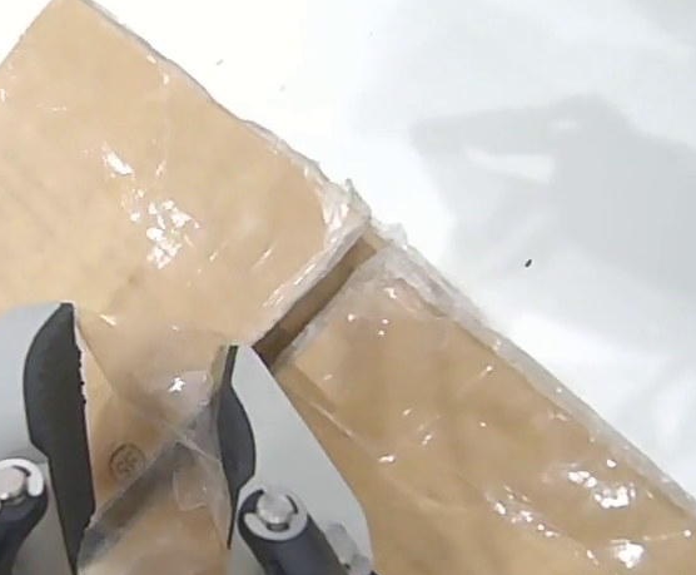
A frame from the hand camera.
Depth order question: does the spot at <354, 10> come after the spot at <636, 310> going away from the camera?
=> yes
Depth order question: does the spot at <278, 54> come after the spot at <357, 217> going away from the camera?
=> yes
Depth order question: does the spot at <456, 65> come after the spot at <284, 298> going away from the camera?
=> yes
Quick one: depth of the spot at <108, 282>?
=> The depth of the spot at <108, 282> is 146 millimeters.
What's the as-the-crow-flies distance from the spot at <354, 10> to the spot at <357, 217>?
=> The segment joining the spot at <354, 10> and the spot at <357, 217> has a length of 241 millimeters.
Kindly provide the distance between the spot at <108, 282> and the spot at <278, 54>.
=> The actual distance between the spot at <108, 282> and the spot at <278, 54> is close to 238 millimeters.
